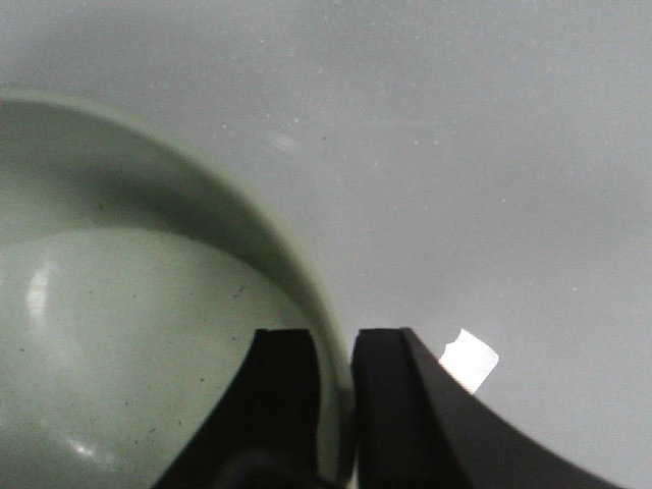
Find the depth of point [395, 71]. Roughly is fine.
It's roughly 15 cm from the lens.
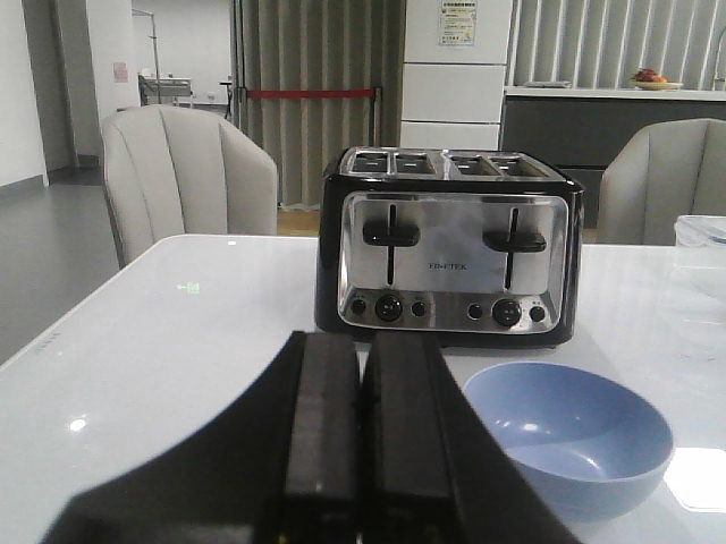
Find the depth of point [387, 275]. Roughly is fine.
It's roughly 54 cm from the lens.
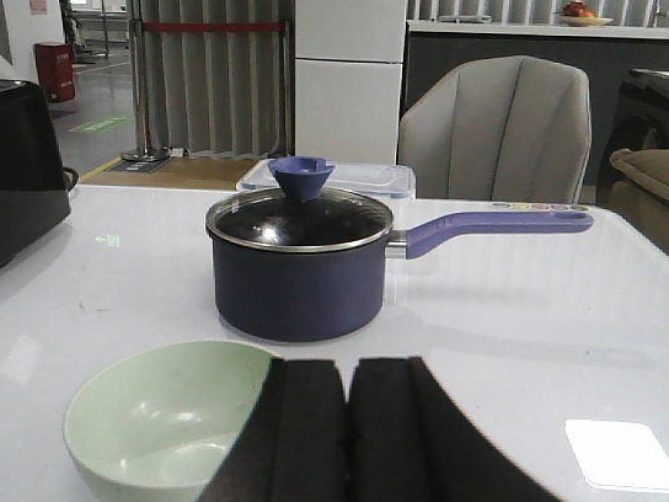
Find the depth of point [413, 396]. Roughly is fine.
It's roughly 10 cm from the lens.
